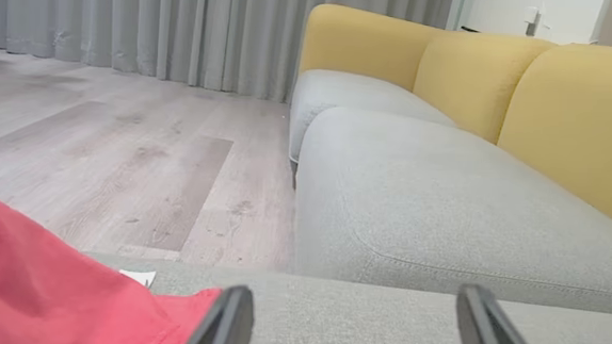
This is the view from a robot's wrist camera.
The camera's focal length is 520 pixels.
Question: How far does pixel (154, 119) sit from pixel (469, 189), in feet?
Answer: About 6.4 ft.

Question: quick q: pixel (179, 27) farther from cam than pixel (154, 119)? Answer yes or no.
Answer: Yes.

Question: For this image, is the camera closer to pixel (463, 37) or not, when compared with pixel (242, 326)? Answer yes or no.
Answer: No.

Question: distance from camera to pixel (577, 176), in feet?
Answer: I'd estimate 3.8 ft.

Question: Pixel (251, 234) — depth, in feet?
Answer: I'd say 4.7 ft.

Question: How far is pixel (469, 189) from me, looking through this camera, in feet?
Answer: 2.7 ft, roughly.

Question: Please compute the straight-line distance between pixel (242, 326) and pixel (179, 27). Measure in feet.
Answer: Looks like 12.3 ft.

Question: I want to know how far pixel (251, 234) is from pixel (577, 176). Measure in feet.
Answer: Straight line: 2.7 ft.

